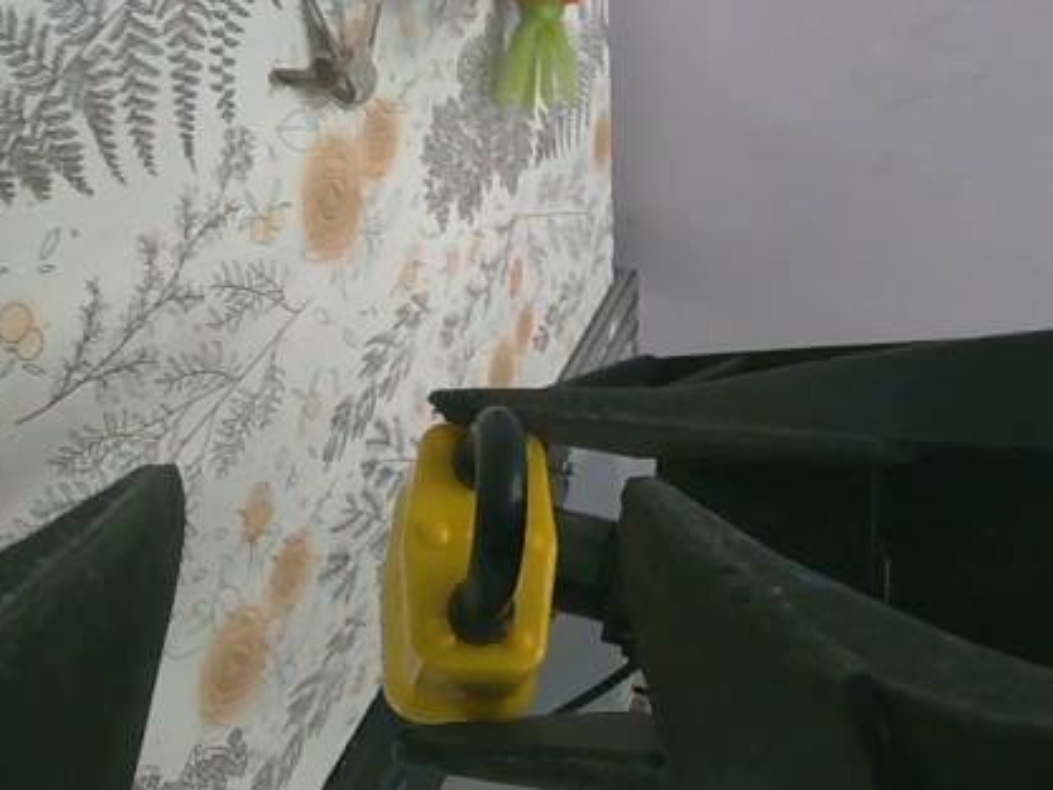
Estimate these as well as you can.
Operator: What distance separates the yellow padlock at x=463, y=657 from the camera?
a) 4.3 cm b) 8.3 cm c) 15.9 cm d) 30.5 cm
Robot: c
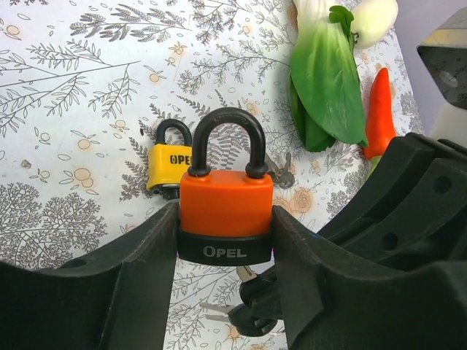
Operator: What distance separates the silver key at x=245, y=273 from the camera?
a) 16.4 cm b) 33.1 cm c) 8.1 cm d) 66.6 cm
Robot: a
